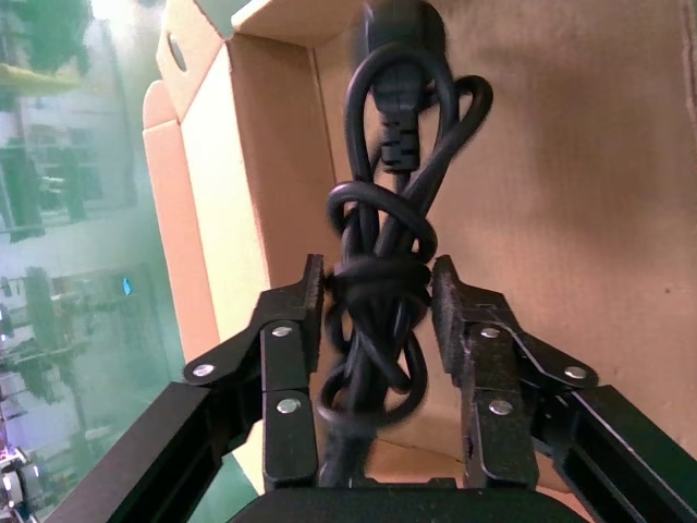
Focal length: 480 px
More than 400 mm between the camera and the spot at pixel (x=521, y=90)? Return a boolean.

False

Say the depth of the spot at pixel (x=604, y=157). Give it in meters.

Around 0.171 m

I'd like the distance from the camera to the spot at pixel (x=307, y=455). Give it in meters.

Around 0.084 m

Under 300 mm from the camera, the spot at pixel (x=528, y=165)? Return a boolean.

True

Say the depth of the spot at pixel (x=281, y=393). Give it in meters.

Around 0.098 m

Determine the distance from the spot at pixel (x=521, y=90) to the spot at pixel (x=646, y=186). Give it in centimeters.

Around 5.9 cm

